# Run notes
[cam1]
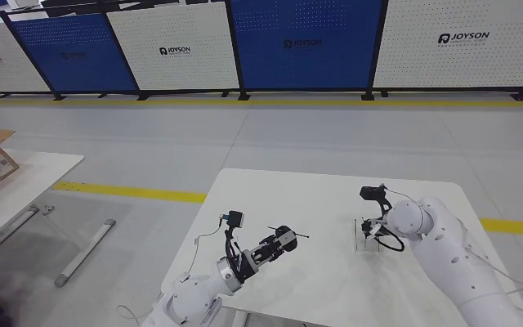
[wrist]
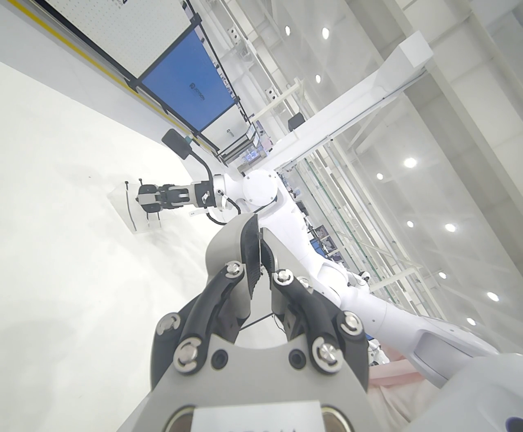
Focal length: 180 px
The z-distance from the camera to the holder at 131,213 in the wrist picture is 0.37 metres.
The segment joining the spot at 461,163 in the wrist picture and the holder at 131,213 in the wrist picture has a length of 4.01 metres.
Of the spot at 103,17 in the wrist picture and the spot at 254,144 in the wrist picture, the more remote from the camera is the spot at 254,144 in the wrist picture.
